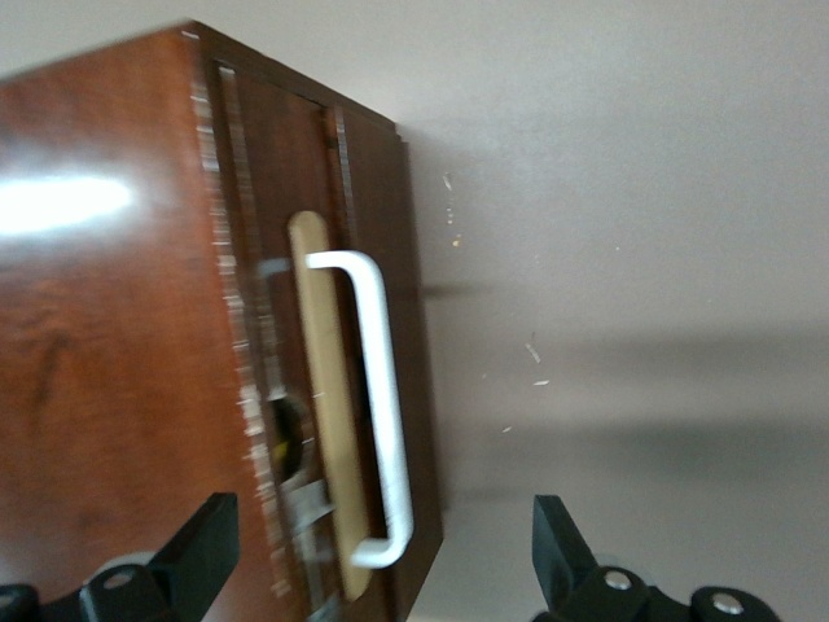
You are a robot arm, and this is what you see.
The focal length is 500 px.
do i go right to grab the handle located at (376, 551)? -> nope
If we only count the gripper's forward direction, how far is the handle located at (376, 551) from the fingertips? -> Still 3.4 in.
